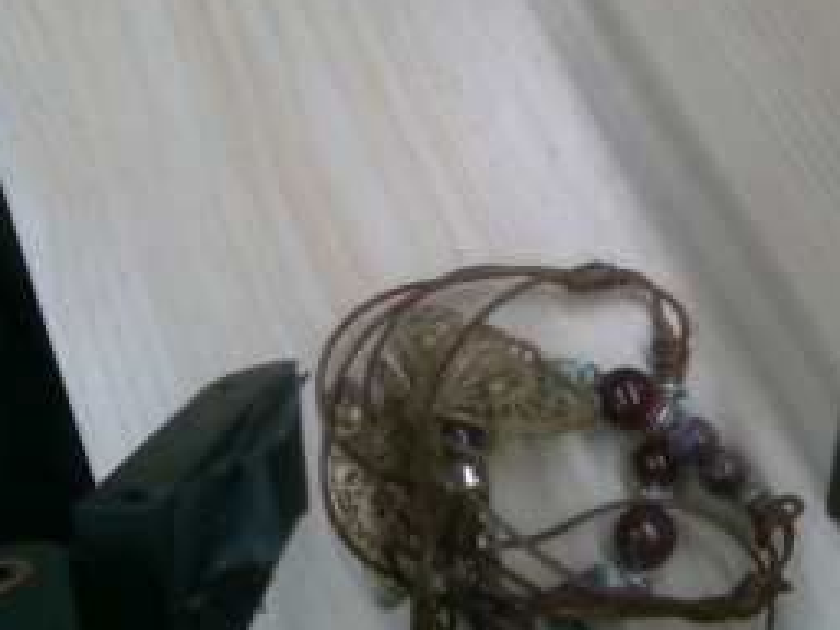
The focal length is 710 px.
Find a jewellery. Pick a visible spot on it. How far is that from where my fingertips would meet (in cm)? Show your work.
Where the fingertips would meet: pixel (556, 405), depth ≈ 11.2 cm
Jewellery: pixel (421, 418), depth ≈ 11.8 cm
Forward = object depth - fingertip depth = 11.8 - 11.2 = 0.6 cm
Right of the fingertips ≈ -2.2 cm
Down from the fingertips ≈ 0.3 cm
Straight-line distance = √(forward² + right² + down²) = √(0.6² + (-2.2)² + 0.3²) = 2.3 cm
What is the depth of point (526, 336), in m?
0.126
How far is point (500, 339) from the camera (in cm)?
11.8
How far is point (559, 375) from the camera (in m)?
0.117
